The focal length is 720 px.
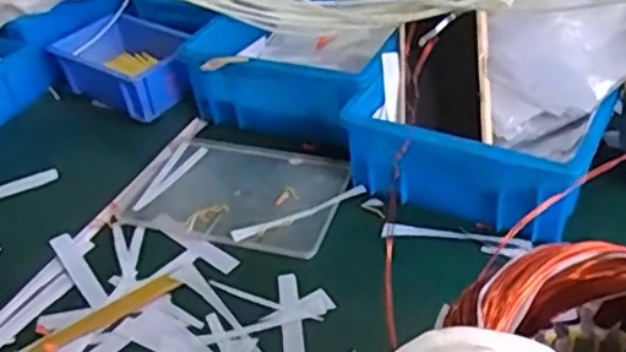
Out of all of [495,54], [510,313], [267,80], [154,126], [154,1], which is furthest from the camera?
[154,1]

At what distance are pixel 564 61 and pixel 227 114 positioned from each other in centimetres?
34.0

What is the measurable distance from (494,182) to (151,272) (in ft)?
0.929

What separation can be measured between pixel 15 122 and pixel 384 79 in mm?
399

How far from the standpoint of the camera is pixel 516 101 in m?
0.595

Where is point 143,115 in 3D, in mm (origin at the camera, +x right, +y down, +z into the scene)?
(-169, -60, 739)

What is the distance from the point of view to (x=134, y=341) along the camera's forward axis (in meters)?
0.533

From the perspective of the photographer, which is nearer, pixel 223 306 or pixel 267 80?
pixel 223 306

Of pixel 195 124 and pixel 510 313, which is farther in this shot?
pixel 195 124

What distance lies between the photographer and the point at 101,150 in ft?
2.351

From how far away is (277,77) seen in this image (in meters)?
0.672

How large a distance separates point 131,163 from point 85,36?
216 millimetres

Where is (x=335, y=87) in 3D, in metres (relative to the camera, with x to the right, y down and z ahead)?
(0.020, -0.079, 0.648)

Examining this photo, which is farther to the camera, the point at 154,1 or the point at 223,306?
the point at 154,1

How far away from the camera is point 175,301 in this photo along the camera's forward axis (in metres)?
0.560

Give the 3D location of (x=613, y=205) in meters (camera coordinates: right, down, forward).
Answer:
(0.250, 0.024, 0.587)

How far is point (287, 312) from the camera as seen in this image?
54.1 cm

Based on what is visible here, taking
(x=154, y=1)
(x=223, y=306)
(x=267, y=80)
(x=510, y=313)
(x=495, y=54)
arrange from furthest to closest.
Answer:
(x=154, y=1) > (x=267, y=80) > (x=495, y=54) > (x=223, y=306) > (x=510, y=313)

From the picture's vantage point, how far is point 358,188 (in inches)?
24.74

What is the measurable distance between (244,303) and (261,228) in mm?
80

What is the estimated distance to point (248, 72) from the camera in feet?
2.214

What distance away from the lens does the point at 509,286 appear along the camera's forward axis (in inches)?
12.26

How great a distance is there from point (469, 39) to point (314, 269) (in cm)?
23.6
